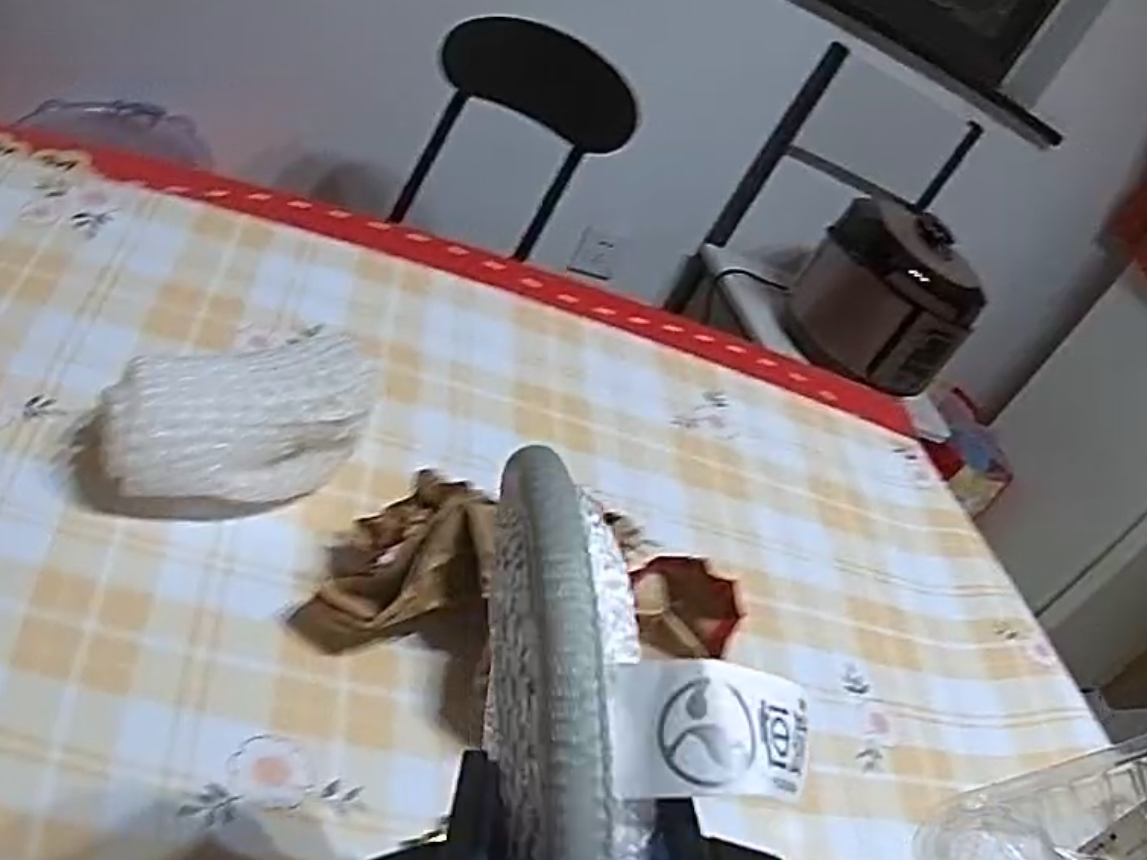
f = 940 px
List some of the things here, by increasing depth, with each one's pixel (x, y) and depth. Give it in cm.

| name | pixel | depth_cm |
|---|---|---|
| crumpled brown paper | [427, 552] | 35.8 |
| black chair | [538, 72] | 96.2 |
| brown rice cooker | [887, 295] | 127.8 |

